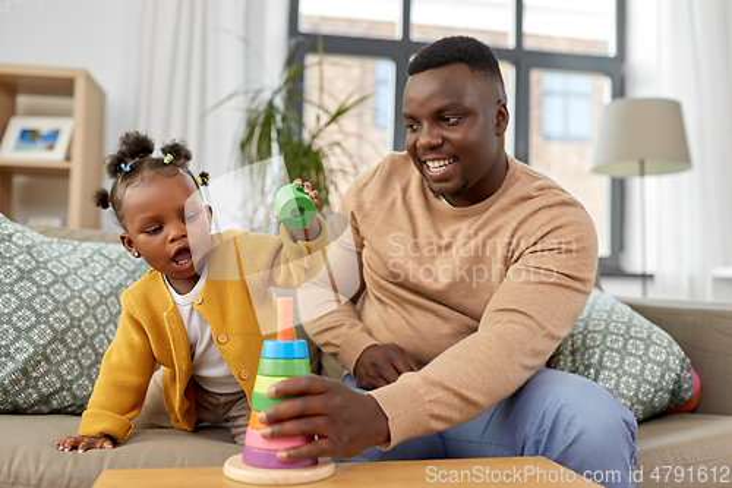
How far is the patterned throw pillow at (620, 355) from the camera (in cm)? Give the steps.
Edge pixels: (573, 326), (689, 398)
Physical span: about 29.2 cm
Span in the image = sqrt((689 - 573)^2 + (398 - 326)^2) = 137 px
Focal length: about 600 px
Depth = focal length * physical span / span in the image = 600 * 29.2 / 137 = 127.9 cm
